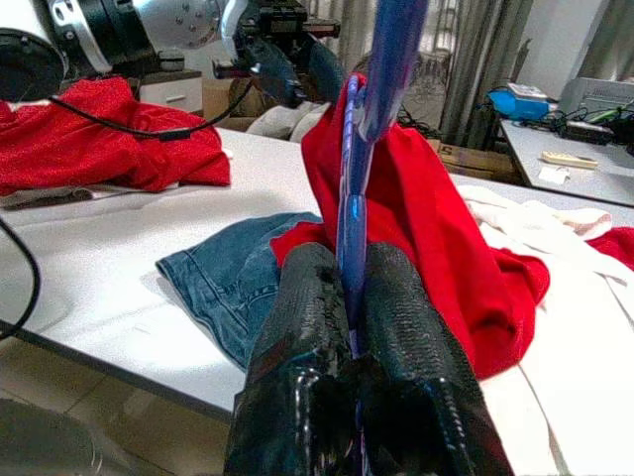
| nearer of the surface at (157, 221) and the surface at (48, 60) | the surface at (48, 60) |
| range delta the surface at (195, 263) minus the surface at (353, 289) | 34.9 cm |
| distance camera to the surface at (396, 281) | 7.3 cm |
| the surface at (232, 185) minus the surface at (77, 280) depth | 26.2 cm |
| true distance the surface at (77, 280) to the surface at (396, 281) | 42.8 cm |
